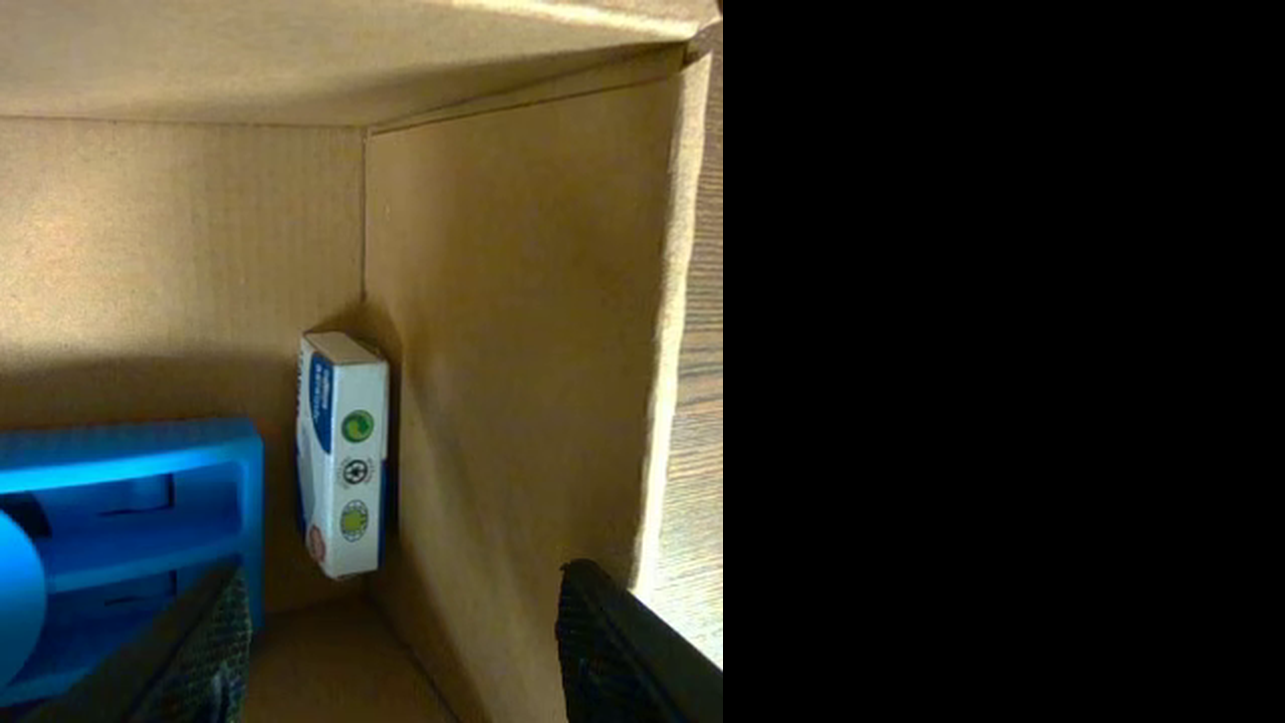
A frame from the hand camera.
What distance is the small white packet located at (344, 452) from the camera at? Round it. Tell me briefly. 14cm, roughly.
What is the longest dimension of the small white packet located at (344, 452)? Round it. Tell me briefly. It measures roughly 6cm.
